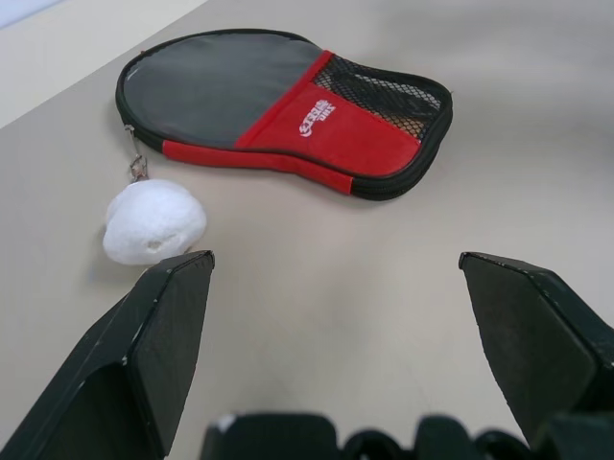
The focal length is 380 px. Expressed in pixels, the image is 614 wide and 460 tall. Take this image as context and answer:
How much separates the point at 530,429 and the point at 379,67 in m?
0.321

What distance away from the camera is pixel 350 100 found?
0.274 m

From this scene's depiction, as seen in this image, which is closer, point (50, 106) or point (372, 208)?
point (372, 208)

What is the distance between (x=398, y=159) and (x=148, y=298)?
0.654ft

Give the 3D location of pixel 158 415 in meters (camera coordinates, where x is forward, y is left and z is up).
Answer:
(0.065, 0.026, -0.032)

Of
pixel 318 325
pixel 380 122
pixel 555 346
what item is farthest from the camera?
pixel 380 122

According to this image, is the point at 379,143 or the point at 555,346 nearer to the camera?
the point at 555,346

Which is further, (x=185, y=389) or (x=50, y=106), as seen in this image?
(x=50, y=106)

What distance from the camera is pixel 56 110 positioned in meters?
0.329

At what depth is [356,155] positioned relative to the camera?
0.243 meters

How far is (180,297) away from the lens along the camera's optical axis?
0.077 meters

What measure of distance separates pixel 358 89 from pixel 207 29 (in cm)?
20.9

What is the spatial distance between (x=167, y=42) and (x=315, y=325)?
0.318 metres

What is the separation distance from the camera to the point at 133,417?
61 millimetres

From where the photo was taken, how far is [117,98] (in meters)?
0.305

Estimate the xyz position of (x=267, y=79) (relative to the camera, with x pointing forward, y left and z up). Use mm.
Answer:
(311, 33, 126)

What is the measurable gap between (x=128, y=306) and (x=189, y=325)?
1.7cm

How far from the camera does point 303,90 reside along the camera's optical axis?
286 mm

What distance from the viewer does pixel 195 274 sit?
3.48 inches

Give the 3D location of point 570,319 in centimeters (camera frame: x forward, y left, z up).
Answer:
(6.4, -4.5, -1.5)

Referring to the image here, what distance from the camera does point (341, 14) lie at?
1.274ft

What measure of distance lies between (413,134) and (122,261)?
194 millimetres

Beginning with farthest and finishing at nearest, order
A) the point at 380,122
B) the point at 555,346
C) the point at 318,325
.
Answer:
1. the point at 380,122
2. the point at 318,325
3. the point at 555,346
